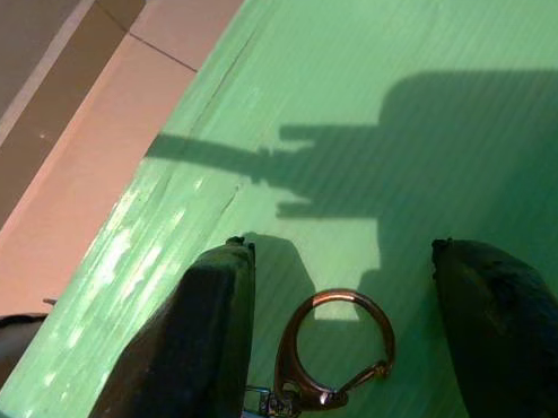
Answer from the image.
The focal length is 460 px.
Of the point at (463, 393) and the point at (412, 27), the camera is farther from the point at (412, 27).
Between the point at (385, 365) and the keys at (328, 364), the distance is 13 mm.
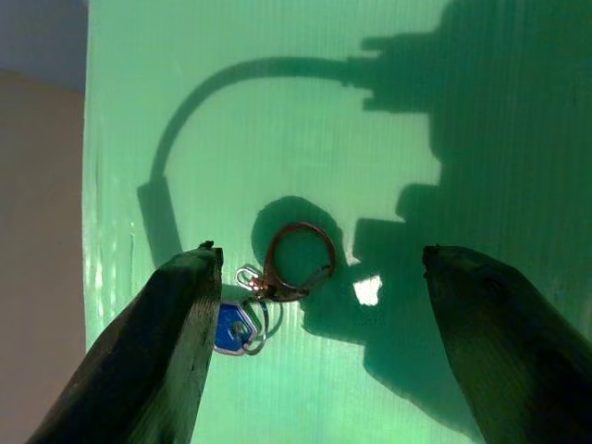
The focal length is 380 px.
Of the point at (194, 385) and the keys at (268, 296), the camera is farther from the keys at (268, 296).
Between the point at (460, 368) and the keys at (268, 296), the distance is 64 mm.
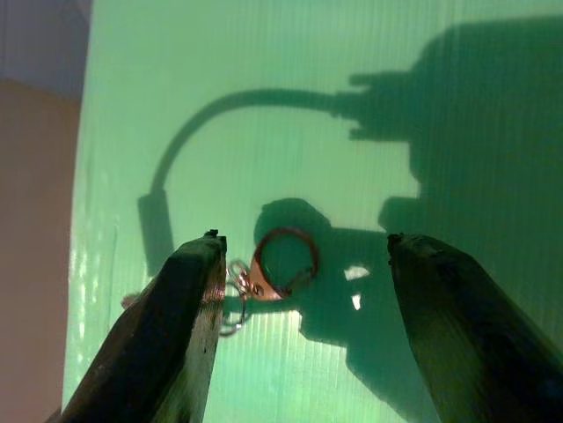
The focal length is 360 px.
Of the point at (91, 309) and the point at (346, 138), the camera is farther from the point at (91, 309).
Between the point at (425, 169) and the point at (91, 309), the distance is 147 mm.
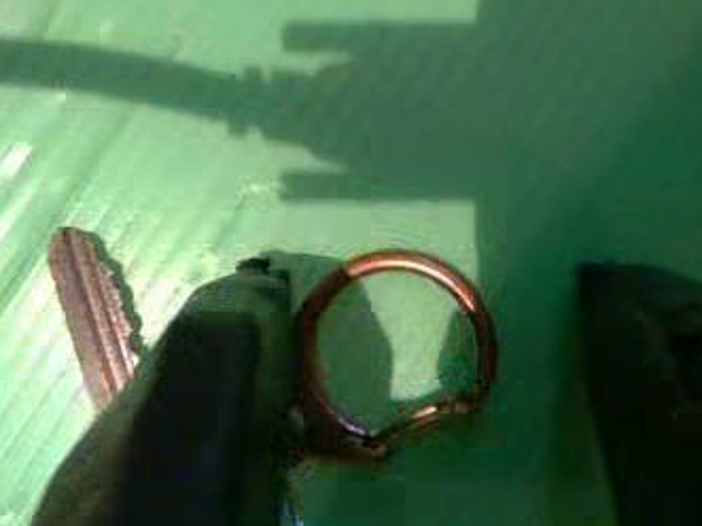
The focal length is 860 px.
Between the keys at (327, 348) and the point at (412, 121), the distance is 30 mm.
